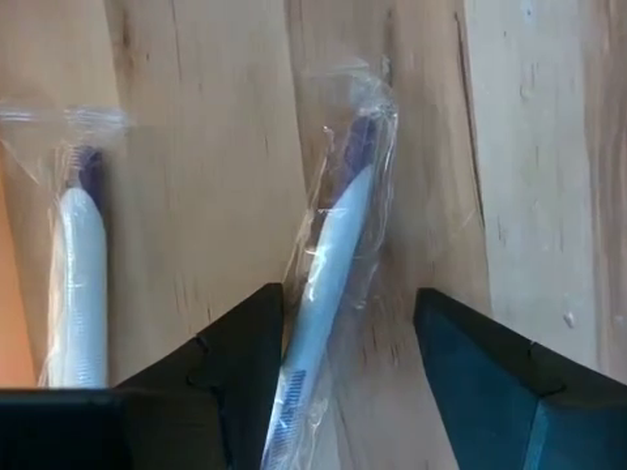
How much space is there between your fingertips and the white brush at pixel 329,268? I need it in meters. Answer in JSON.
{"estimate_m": 0.020}
